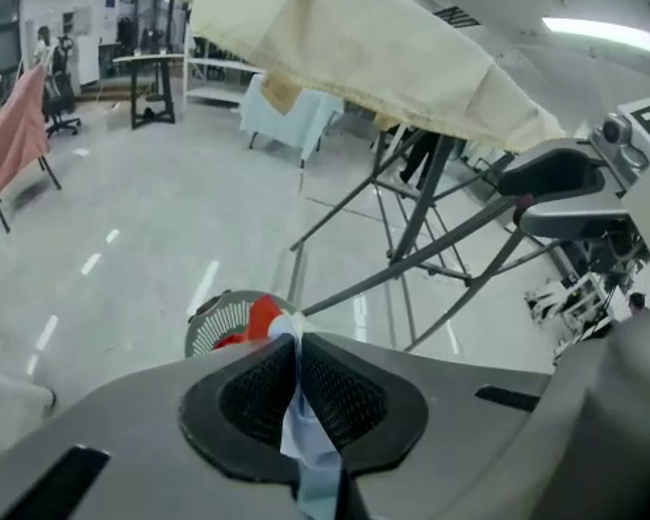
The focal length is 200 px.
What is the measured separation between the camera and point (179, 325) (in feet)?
2.135

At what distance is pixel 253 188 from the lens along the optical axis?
1.274 metres

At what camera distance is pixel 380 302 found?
106.8cm

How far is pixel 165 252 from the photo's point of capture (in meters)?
0.783

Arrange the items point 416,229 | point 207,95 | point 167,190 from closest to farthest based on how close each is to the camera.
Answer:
point 416,229 < point 167,190 < point 207,95

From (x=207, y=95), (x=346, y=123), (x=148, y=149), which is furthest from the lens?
(x=346, y=123)

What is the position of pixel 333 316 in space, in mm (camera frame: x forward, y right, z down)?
(925, 43, 263)

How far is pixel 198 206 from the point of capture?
101.1 cm

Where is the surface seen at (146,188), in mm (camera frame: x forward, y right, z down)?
(930, -1150, -444)

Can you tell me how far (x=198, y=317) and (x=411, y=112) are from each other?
59.8cm

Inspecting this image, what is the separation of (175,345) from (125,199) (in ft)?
3.249

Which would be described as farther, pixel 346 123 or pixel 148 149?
pixel 346 123

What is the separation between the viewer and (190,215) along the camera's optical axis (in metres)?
0.956

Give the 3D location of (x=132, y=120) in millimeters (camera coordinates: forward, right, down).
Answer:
(1155, -1938, -1408)

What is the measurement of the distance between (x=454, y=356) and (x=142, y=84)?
5.287 metres

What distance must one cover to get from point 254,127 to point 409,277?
168.7 centimetres

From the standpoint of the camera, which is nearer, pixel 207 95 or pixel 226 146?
pixel 226 146

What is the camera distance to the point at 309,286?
984mm

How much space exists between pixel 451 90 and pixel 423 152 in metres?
2.215

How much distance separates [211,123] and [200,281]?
207.8 centimetres

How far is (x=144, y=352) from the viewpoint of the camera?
1.761 ft

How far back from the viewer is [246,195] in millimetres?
1211

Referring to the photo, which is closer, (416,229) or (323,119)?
(416,229)
